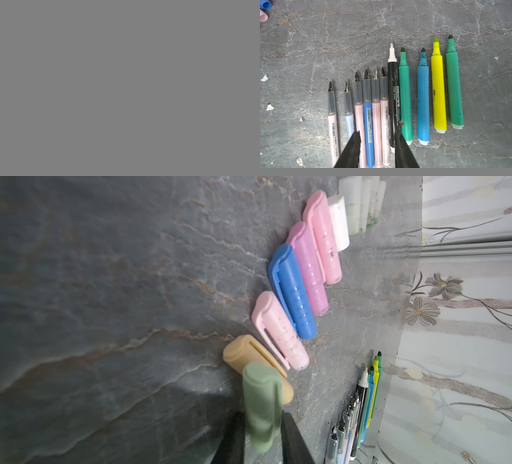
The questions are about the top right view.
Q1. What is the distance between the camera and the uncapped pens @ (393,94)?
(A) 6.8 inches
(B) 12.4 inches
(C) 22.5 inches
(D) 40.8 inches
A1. A

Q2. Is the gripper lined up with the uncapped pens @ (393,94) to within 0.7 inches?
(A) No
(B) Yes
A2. A

